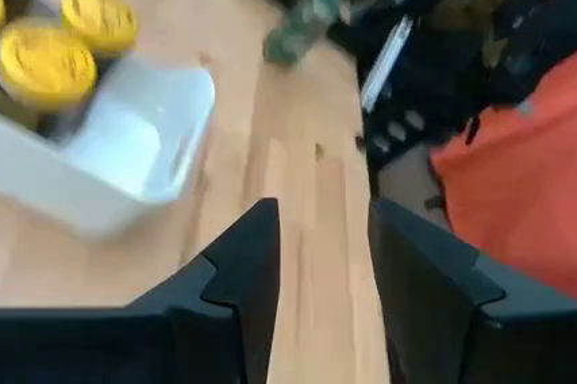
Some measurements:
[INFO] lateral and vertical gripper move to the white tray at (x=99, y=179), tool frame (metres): 0.112 to the left, 0.047 down
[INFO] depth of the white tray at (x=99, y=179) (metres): 0.247
